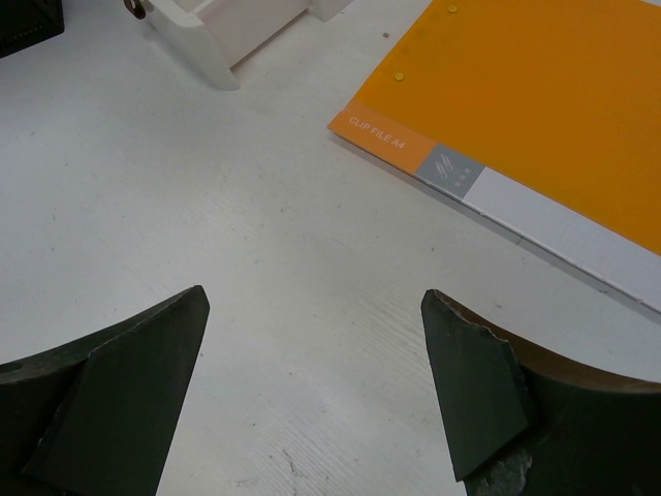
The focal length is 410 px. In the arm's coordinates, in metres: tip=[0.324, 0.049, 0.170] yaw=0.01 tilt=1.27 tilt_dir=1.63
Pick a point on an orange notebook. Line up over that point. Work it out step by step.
Orange notebook: pixel (538, 93)
Where the gripper would land: (354, 354)
Gap right in the image: about 0.154 m
Gap up in the image: about 0.199 m
Image right, in the arm's axes = (cos(yaw), sin(yaw)) = (cos(0.01), sin(0.01)) = (1.000, 0.010)
Image up, in the arm's axes = (-sin(yaw), cos(yaw)) = (-0.010, 1.000)
Move = gap right * image right + gap up * image up = 0.154 * (1.000, 0.010) + 0.199 * (-0.010, 1.000) = (0.152, 0.201) m
New position = tip + move = (0.324, 0.049) + (0.152, 0.201) = (0.476, 0.250) m
Length of the move = sqrt(0.152^2 + 0.201^2) = 0.252 m
Lined up already (within 0.02 m)? 0.252 >= 0.02, so no
